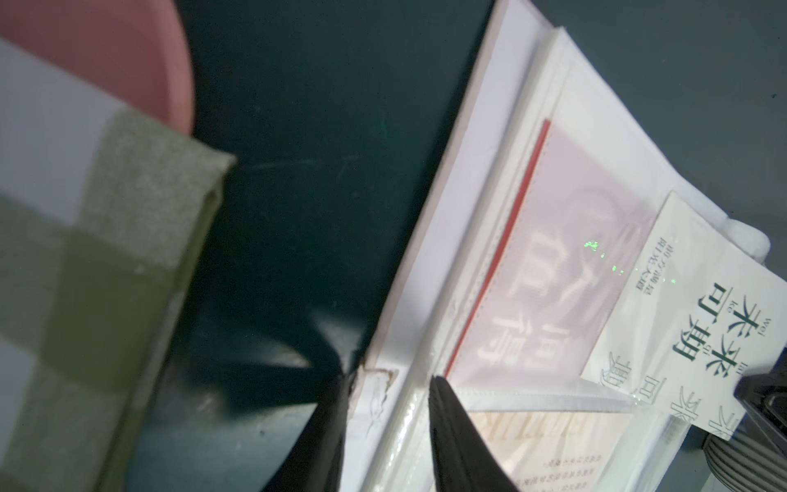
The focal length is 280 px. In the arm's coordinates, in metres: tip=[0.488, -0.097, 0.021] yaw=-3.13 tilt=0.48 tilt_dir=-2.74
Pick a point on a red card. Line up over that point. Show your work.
Red card: pixel (566, 255)
Spot straight below the gripper: (389, 393)
Gap right in the picture: about 0.078 m
Gap up in the picture: about 0.037 m
Picture right, in the arm's axes = (cos(yaw), sin(yaw)) = (cos(-3.13), sin(-3.13)) = (-1.000, -0.012)
Picture up, in the arm's axes = (-sin(yaw), cos(yaw)) = (0.012, -1.000)
Move = gap right * picture right + gap up * picture up = 0.078 * (-1.000, -0.012) + 0.037 * (0.012, -1.000) = (-0.078, -0.038) m
Target = tip + move = (0.488, -0.097) + (-0.078, -0.038) = (0.410, -0.135) m
Length of the move = sqrt((-0.078)^2 + (-0.038)^2) = 0.087 m
Lined up before moving (within 0.02 m)? 0.087 >= 0.02, so no
